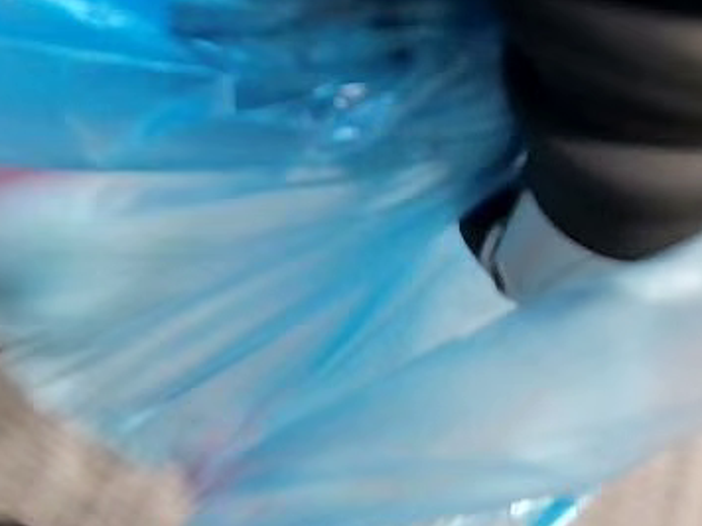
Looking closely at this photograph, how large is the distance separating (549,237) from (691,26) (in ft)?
0.116

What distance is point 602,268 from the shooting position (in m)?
0.087

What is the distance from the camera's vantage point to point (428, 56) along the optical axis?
0.256 ft

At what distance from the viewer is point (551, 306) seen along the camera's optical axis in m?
0.097

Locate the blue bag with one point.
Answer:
(176, 152)

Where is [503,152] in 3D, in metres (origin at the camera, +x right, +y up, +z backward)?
(0.022, 0.016, -0.084)

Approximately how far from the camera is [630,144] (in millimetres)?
57

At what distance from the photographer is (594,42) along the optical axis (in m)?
0.051

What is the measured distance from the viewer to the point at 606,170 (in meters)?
0.059

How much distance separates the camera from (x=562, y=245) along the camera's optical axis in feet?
0.256

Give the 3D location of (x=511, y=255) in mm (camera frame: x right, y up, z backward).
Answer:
(23, 1, -83)

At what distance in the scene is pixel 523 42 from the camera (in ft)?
0.183
